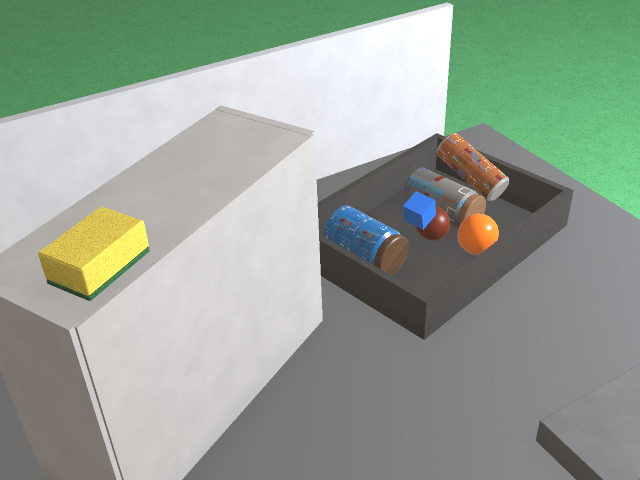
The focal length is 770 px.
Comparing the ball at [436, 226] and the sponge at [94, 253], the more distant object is the ball.
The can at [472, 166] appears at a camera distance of 1.34 metres.
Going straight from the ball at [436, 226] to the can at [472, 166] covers 0.13 metres.
